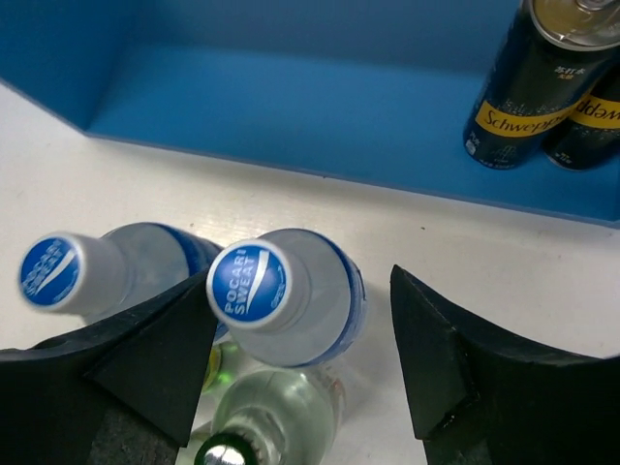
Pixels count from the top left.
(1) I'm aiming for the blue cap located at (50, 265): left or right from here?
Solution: Left
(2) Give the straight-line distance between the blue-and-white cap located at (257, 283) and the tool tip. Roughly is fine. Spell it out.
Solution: Four centimetres
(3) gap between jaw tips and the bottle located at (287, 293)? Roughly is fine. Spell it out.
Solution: Three centimetres
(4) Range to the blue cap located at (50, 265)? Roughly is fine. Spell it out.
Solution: Thirteen centimetres
